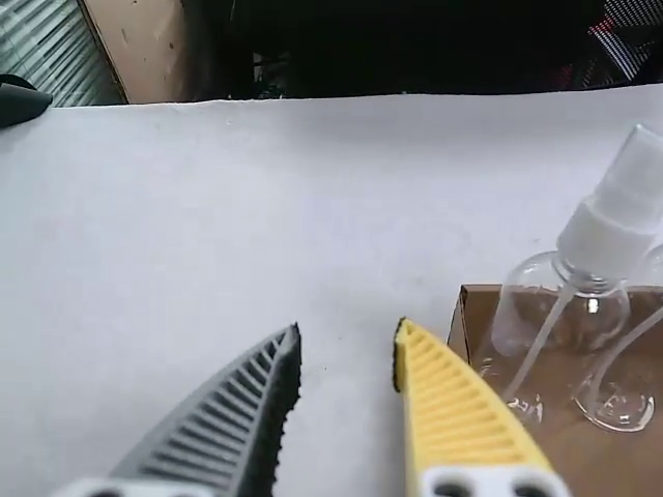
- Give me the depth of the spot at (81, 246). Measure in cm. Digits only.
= 31.7
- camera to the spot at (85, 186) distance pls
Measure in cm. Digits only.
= 36.2
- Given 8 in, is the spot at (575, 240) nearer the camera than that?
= yes
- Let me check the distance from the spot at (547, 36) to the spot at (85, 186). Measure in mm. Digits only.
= 450
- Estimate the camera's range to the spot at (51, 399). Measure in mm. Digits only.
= 241
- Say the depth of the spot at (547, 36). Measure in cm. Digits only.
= 46.8
